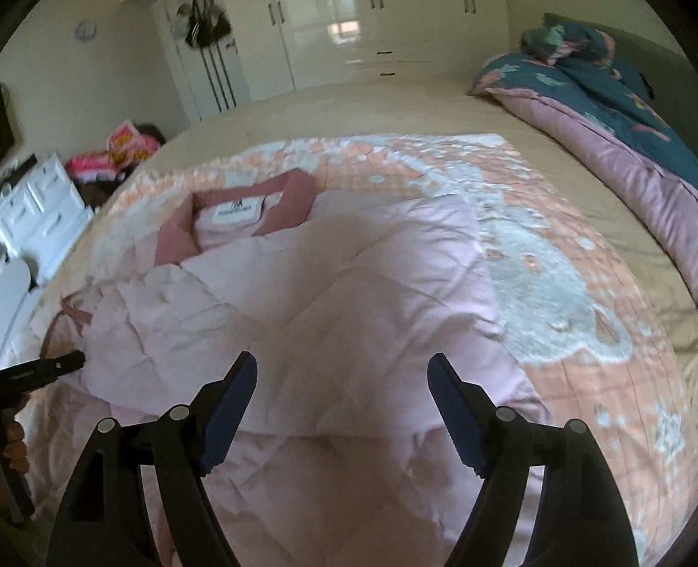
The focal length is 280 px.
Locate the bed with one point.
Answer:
(633, 271)

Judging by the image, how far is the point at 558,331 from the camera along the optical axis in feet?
0.633

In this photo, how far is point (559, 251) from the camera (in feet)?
0.837

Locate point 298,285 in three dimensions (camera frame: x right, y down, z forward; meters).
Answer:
(-0.037, 0.001, 0.204)

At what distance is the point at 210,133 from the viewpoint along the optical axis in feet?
2.794

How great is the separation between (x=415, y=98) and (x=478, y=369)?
97.1 centimetres

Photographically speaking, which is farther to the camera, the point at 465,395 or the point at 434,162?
the point at 434,162

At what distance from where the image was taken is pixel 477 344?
0.529 ft

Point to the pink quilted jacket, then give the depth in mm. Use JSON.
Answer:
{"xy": [327, 278], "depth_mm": 203}

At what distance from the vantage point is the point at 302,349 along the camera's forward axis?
0.172 meters

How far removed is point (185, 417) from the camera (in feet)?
0.214

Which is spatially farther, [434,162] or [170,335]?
[434,162]

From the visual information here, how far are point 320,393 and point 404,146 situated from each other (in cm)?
45.7

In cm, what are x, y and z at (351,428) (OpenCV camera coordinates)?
(0.2, 8.6, 15.0)

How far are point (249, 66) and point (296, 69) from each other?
1.374 feet

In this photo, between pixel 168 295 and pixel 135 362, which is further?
pixel 168 295

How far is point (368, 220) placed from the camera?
23.0 centimetres

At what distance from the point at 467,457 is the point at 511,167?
47.6cm

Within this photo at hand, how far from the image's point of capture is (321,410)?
0.153 meters
